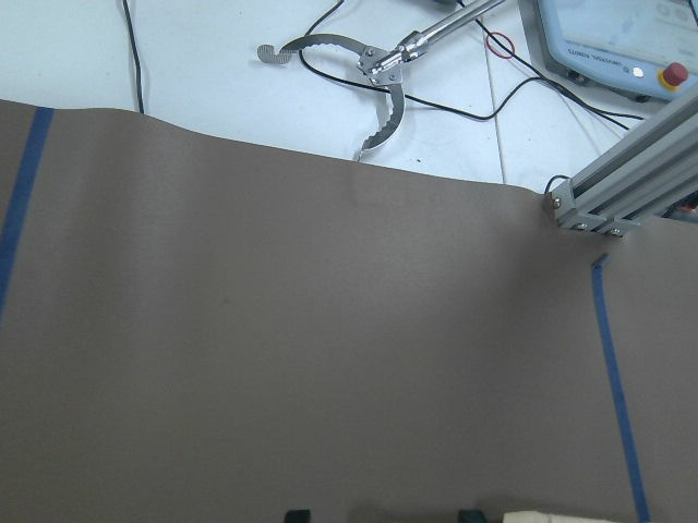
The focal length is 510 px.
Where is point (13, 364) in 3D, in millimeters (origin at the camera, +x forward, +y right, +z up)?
(259, -172, -51)

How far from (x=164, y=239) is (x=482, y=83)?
449 mm

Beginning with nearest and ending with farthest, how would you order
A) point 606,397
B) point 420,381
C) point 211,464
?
point 211,464 → point 420,381 → point 606,397

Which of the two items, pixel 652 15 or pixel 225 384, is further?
pixel 652 15

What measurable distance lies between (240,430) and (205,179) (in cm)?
15.9

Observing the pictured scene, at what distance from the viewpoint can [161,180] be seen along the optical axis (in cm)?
32.0

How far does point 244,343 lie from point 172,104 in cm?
27.7

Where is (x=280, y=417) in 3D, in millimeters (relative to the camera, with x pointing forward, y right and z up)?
(287, -39, -87)

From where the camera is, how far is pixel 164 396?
0.898 ft

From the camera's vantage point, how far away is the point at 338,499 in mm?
280

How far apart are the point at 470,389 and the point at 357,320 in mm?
86

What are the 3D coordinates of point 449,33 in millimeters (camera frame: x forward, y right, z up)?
(582, 115, 266)

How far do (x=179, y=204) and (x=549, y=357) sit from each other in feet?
0.885

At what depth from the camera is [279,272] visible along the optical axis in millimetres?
320

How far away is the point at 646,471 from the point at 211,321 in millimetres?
306

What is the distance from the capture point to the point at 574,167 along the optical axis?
59.5cm

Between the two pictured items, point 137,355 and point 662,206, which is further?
point 662,206

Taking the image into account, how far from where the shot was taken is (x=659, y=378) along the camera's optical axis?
0.377 metres

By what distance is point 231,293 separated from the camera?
30.6 cm

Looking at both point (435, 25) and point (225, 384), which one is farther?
point (435, 25)

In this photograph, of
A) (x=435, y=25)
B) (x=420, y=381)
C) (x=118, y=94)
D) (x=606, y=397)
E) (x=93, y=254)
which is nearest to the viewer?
(x=93, y=254)

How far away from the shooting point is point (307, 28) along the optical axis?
555mm

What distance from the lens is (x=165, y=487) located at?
25.8 centimetres
